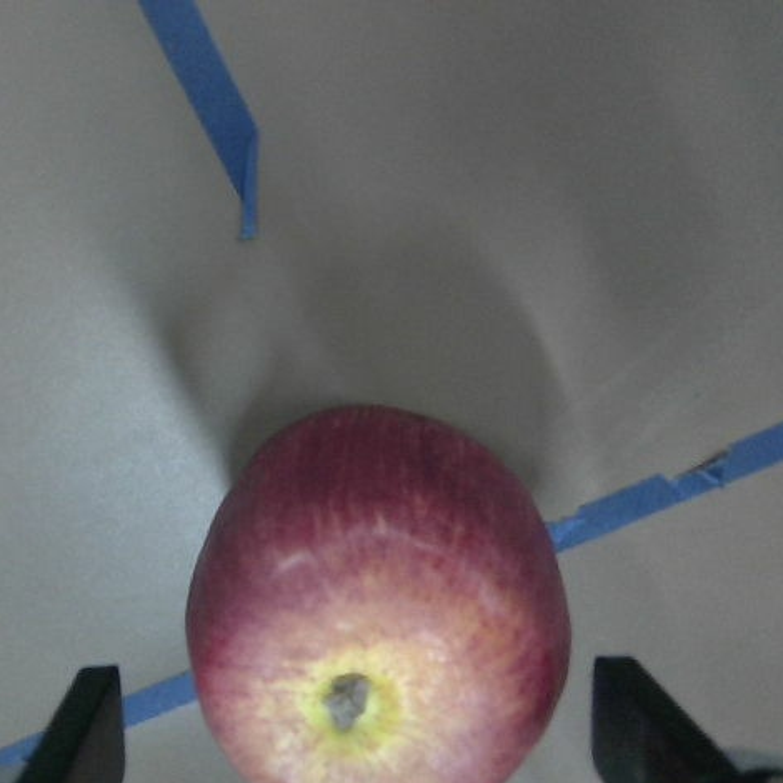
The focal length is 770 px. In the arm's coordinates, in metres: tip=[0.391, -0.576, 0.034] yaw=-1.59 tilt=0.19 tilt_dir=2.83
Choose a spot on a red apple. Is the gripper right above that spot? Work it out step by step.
Red apple: at (379, 617)
Spot straight below the gripper: (351, 678)
Gap right in the image ≈ 0.003 m
Gap up in the image ≈ 0.031 m
Image right, in the arm's axes = (cos(yaw), sin(yaw)) = (cos(-1.59), sin(-1.59)) = (-0.019, -1.000)
Image up, in the arm's axes = (-sin(yaw), cos(yaw)) = (1.000, -0.019)
Move = gap right × image right + gap up × image up = 0.003 × (-0.019, -1.000) + 0.031 × (1.000, -0.019) = (0.031, -0.004) m
New position = tip + move = (0.391, -0.576) + (0.031, -0.004) = (0.422, -0.580) m
Distance to move = √(0.031² + (-0.004)²) = 0.031 m
Lined up (within 0.02 m)? 0.031 ≥ 0.02, so no
